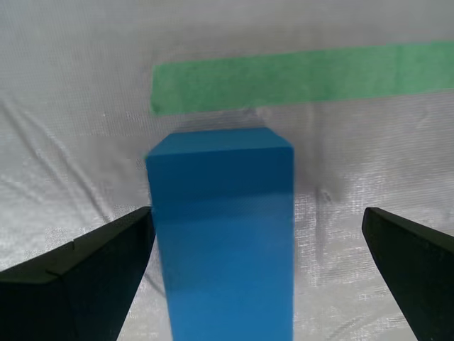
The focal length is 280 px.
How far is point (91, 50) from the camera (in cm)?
9.6
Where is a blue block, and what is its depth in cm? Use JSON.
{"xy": [221, 184], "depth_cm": 7.6}
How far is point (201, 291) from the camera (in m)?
0.085
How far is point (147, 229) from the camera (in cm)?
9.8
